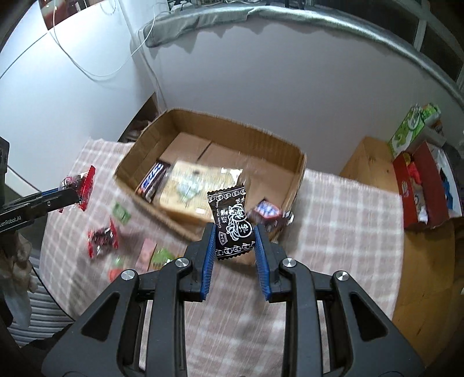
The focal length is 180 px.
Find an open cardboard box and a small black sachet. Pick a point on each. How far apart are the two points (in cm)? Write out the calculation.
Open cardboard box: pixel (232, 128), depth ≈ 27.3 cm
Small black sachet: pixel (232, 225), depth ≈ 11.4 cm
Difference across the image ≈ 11.4 cm
Depth difference = 27.3 - 11.4 = 15.9 cm
Total distance = √(difference across the image² + depth difference²) = √(11.4² + 15.9²) = 19.6 cm
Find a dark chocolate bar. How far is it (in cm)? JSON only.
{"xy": [152, 180], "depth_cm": 27.0}
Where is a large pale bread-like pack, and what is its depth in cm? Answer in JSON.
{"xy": [191, 186], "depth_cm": 24.6}
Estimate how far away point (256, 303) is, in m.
0.198
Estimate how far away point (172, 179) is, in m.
0.256
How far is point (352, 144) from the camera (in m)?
0.680
